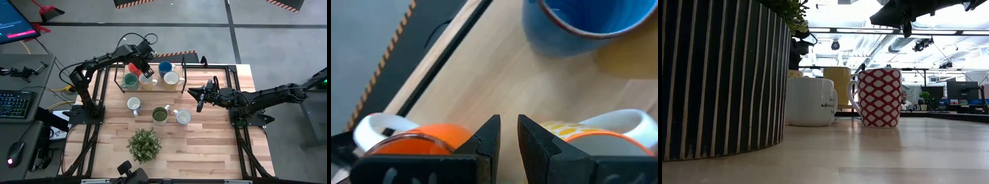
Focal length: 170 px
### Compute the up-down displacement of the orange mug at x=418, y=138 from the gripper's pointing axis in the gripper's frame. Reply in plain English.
Nudge it 0.4 inches down.

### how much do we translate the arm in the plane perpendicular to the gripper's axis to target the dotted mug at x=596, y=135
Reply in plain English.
2.0 inches to the right and 0.1 inches down should do it.

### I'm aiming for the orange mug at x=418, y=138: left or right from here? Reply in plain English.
My answer: left.

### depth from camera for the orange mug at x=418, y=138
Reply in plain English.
Estimated at 4.3 inches.

